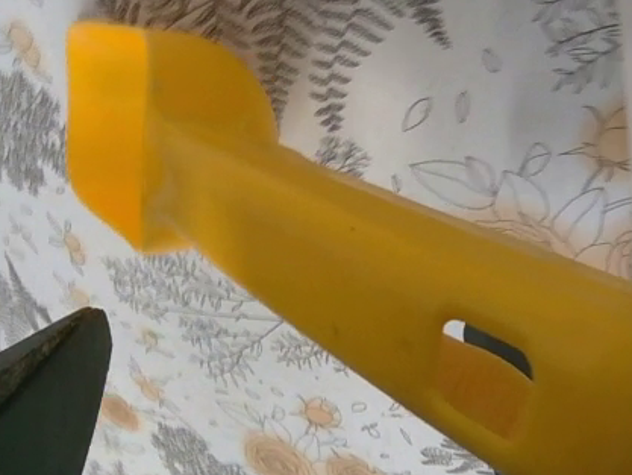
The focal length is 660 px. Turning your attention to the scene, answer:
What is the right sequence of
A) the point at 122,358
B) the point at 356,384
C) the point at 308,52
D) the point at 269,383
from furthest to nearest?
1. the point at 122,358
2. the point at 269,383
3. the point at 356,384
4. the point at 308,52

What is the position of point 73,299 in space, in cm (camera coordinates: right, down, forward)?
(-12.3, 3.1, 32.6)

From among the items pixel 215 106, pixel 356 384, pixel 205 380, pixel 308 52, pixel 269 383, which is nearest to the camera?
pixel 215 106

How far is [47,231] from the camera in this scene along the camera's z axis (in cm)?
30.4

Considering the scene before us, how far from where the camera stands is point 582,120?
0.168 meters

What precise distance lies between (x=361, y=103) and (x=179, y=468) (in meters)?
0.262

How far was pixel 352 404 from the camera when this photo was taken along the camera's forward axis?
27.1 cm

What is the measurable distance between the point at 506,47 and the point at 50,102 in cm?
17.7

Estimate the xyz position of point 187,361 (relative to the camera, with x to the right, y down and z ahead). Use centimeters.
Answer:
(-6.1, 5.9, 31.0)

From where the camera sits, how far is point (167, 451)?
1.204 feet

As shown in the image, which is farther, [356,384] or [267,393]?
[267,393]

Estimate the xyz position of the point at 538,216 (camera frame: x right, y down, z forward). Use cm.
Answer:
(6.3, -0.6, 18.8)

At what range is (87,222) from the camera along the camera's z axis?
28.6 cm

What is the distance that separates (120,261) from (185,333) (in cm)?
4.4

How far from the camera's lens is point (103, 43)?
16.7 centimetres

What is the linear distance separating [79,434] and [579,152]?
0.453 ft

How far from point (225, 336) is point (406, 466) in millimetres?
94

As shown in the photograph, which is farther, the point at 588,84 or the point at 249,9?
the point at 249,9

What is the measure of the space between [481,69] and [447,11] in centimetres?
1.7

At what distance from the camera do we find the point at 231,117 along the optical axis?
0.542ft

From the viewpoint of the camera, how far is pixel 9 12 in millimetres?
239

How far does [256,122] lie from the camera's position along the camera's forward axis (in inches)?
6.70

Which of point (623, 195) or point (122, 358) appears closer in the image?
point (623, 195)
